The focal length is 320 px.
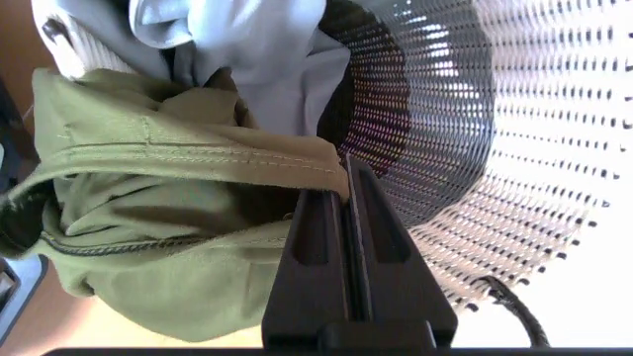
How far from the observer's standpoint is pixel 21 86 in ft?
1.43

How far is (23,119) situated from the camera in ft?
1.46

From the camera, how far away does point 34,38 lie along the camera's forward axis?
42.8 cm
